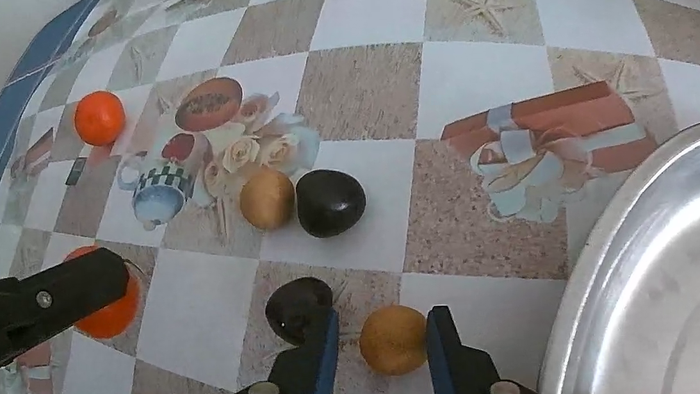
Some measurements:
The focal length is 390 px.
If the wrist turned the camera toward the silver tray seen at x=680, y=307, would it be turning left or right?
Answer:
Right
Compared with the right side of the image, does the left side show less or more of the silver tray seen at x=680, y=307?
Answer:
Less
